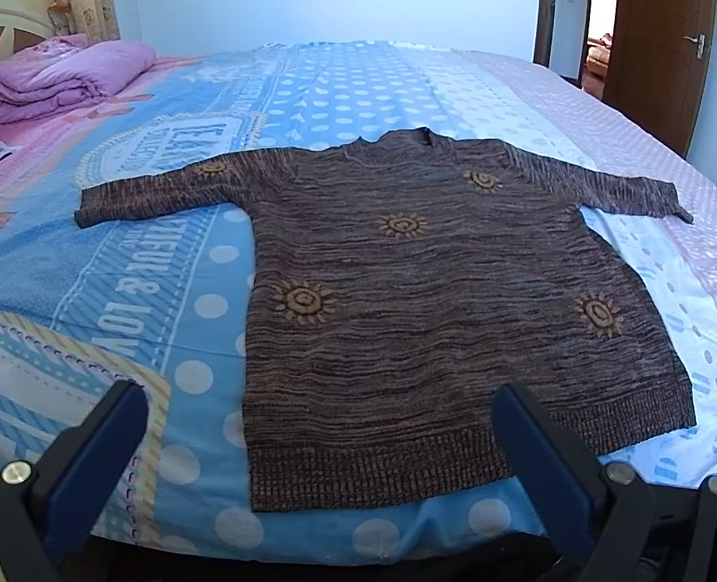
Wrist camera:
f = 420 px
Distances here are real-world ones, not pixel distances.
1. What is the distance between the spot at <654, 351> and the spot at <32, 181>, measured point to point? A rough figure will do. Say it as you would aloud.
eighty-nine centimetres
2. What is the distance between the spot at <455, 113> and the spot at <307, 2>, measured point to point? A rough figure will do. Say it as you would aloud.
one hundred eighty-four centimetres
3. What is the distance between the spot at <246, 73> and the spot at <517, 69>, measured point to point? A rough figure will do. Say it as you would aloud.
eighty-eight centimetres
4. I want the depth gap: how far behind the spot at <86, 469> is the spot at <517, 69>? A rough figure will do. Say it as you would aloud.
one hundred ten centimetres
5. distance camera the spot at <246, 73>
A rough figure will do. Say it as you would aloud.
one hundred centimetres
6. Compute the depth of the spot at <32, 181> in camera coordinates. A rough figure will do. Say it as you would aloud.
fifty-two centimetres
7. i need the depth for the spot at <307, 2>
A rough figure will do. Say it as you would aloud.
one hundred ninety-four centimetres
